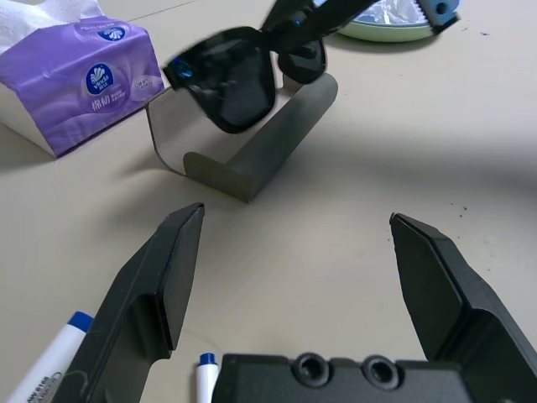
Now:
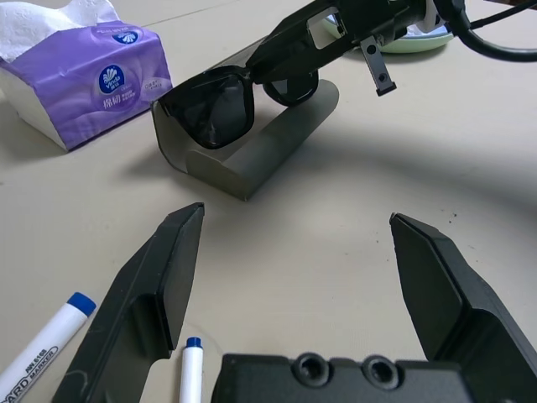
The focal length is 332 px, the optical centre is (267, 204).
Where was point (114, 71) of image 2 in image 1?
[102, 71]
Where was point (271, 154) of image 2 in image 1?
[273, 152]
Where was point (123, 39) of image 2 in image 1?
[110, 35]
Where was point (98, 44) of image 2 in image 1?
[83, 42]
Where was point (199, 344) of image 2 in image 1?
[213, 361]
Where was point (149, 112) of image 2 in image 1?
[143, 110]
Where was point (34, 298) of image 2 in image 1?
[31, 318]
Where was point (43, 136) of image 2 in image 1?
[28, 142]
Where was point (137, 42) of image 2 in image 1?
[124, 38]
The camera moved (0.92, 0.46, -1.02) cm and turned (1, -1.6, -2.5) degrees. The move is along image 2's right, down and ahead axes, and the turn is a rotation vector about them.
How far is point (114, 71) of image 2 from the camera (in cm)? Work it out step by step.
Match in image 1: (102, 71)
Lens distortion: small
Without the rotation = (102, 71) rotated by (-1, 1.6, 2.5) degrees = (120, 73)
Parallax in x = 120 - 114 = 6 px, too small to triangulate
Depth ~ 27.7 cm
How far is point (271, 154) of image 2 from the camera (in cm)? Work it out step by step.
Match in image 1: (273, 152)
Lens distortion: small
Without the rotation = (273, 152) rotated by (-1, 1.6, 2.5) degrees = (284, 158)
Parallax in x = 284 - 271 = 13 px
Pixels from centre = 284 - 267 = 17 px
Depth = (focal length * move right - pixels from centre * move ahead) / parallax = (332 * 0.92 - 17 * (-1.02)) / 13 = (305.44 - (-17.34)) / 13 = 322.78 / 13 = 24.8 cm
